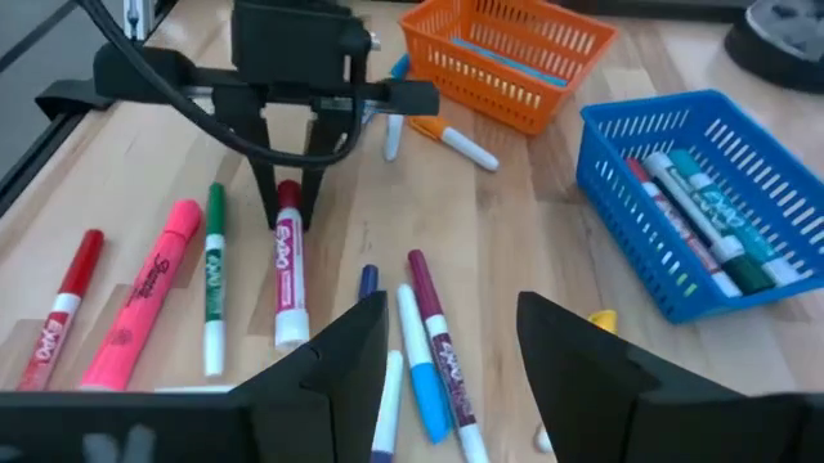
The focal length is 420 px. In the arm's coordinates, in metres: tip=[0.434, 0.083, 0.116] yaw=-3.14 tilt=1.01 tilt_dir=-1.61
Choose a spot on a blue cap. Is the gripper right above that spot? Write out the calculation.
Blue cap: at (428, 385)
Where the gripper would land: (421, 420)
Error right in the image ≈ 0.003 m
Error up in the image ≈ 0.016 m
Image right, in the arm's axes = (cos(yaw), sin(yaw)) = (cos(-3.14), sin(-3.14)) = (-1.000, -0.002)
Image up, in the arm's axes = (-sin(yaw), cos(yaw)) = (0.002, -1.000)
Move = error right · image right + error up · image up = 0.003 · (-1.000, -0.002) + 0.016 · (0.002, -1.000) = (-0.003, -0.016) m
Target = tip + move = (0.434, 0.083) + (-0.003, -0.016) = (0.431, 0.067) m
Length of the move = √((-0.003)² + (-0.016)²) = 0.016 m
Lined up (within 0.02 m)? 0.016 < 0.02, so yes
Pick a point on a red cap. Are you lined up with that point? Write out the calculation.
Red cap: at (79, 275)
Where the gripper would land: (421, 420)
Error right in the image ≈ -0.202 m
Error up in the image ≈ 0.076 m
Image right, in the arm's axes = (cos(yaw), sin(yaw)) = (cos(-3.14), sin(-3.14)) = (-1.000, -0.002)
Image up, in the arm's axes = (-sin(yaw), cos(yaw)) = (0.002, -1.000)
Move = error right · image right + error up · image up = -0.202 · (-1.000, -0.002) + 0.076 · (0.002, -1.000) = (0.202, -0.076) m
Target = tip + move = (0.434, 0.083) + (0.202, -0.076) = (0.636, 0.007) m
Length of the move = √(0.202² + (-0.076)²) = 0.216 m
Lined up (within 0.02 m)? 0.216 ≥ 0.02, so no
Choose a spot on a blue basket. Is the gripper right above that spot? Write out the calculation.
Blue basket: at (693, 121)
Where the gripper would land: (421, 420)
Error right in the image ≈ 0.200 m
Error up in the image ≈ 0.201 m
Image right, in the arm's axes = (cos(yaw), sin(yaw)) = (cos(-3.14), sin(-3.14)) = (-1.000, -0.002)
Image up, in the arm's axes = (-sin(yaw), cos(yaw)) = (0.002, -1.000)
Move = error right · image right + error up · image up = 0.200 · (-1.000, -0.002) + 0.201 · (0.002, -1.000) = (-0.200, -0.201) m
Target = tip + move = (0.434, 0.083) + (-0.200, -0.201) = (0.234, -0.118) m
Length of the move = √((-0.200)² + (-0.201)²) = 0.284 m
Lined up (within 0.02 m)? 0.284 ≥ 0.02, so no
